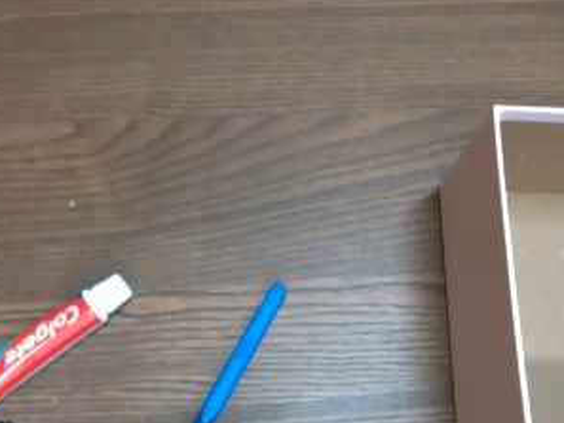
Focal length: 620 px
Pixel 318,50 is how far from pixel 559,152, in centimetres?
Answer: 18.7 centimetres
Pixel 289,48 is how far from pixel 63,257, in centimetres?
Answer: 21.4 centimetres
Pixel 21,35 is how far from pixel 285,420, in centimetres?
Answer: 32.3 centimetres
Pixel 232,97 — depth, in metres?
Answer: 0.435 metres
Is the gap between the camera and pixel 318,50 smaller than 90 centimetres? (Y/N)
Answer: Y
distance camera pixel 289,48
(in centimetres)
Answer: 45.3 centimetres
